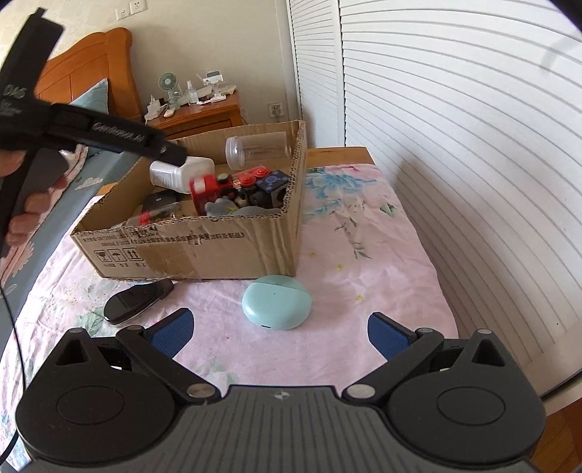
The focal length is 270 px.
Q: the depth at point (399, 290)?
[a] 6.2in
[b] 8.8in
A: b
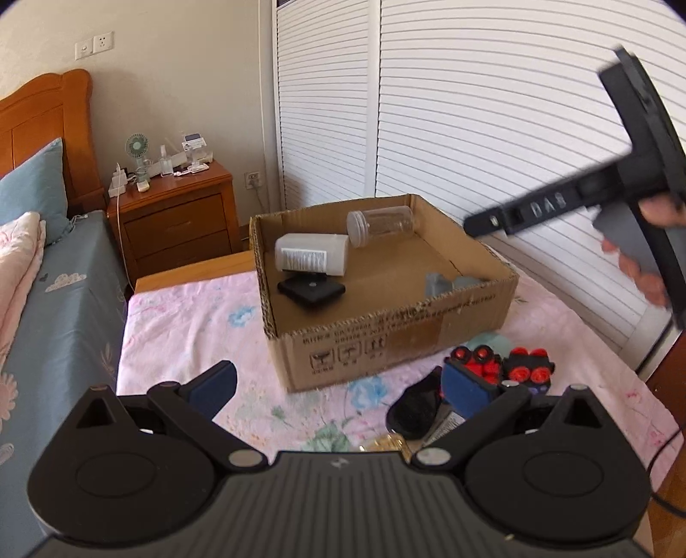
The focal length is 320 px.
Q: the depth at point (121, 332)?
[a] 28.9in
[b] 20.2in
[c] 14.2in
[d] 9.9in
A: a
